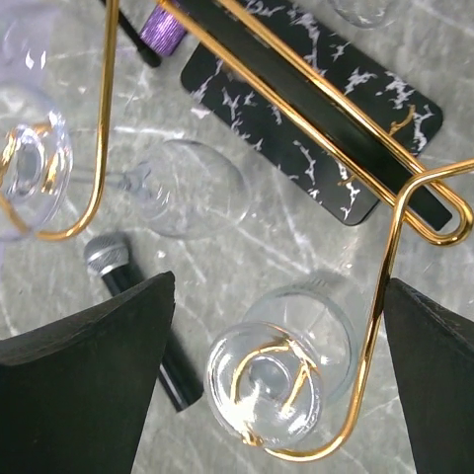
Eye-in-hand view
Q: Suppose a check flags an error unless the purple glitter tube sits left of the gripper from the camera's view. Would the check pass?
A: Yes.
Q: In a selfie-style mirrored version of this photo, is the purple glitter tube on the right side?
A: Yes.
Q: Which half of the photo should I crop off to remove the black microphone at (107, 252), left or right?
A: Left.
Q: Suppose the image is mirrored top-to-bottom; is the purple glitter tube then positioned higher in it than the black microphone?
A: No.
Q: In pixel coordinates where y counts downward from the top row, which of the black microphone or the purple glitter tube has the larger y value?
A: The black microphone.
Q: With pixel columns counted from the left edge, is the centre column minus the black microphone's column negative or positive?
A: Positive.
